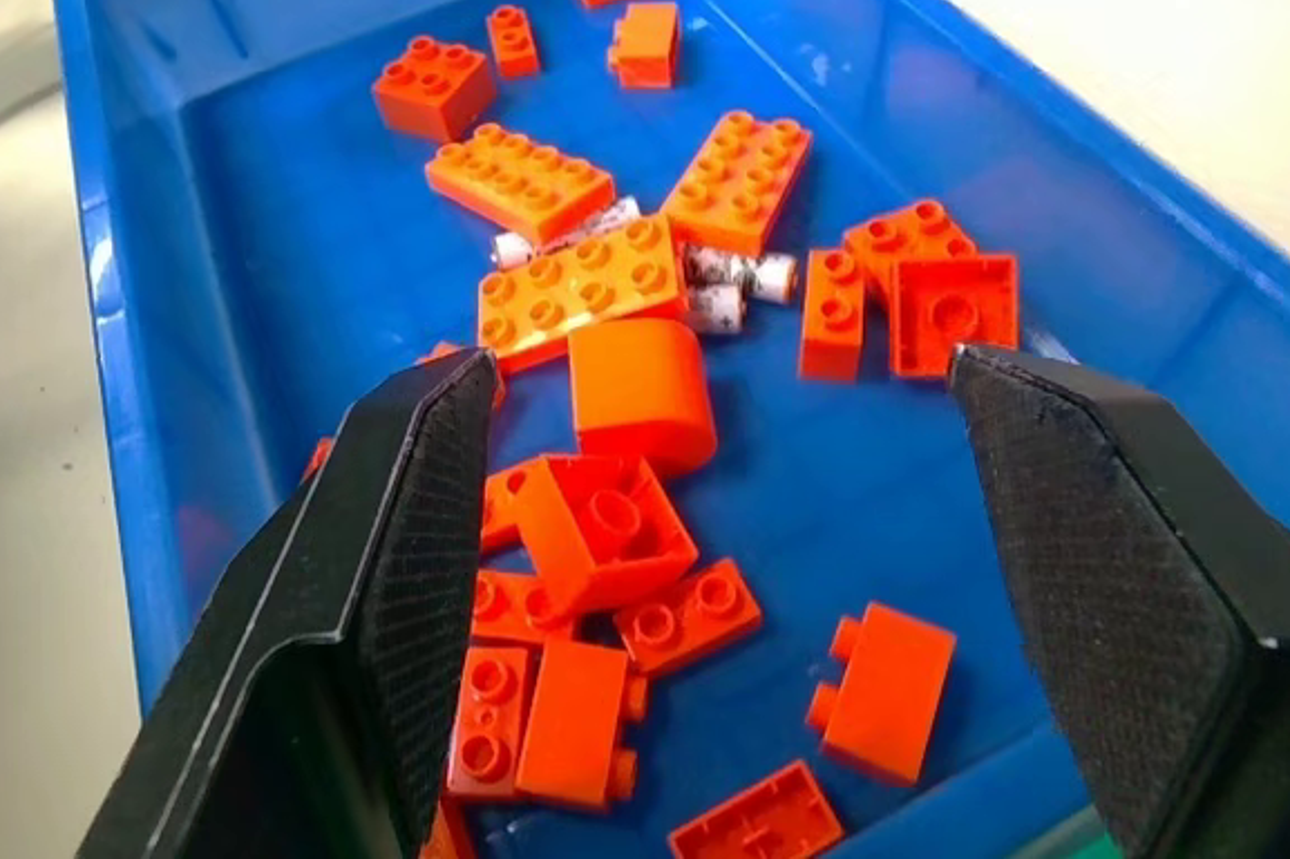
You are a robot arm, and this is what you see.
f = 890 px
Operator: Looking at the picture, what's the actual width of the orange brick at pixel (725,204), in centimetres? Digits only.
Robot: 3.0
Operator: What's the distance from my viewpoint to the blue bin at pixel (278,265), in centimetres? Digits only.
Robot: 28.1
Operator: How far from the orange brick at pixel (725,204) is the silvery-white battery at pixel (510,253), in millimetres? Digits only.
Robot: 65
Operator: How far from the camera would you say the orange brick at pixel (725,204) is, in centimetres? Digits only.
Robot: 25.4
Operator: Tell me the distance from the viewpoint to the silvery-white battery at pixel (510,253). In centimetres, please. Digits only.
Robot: 26.4
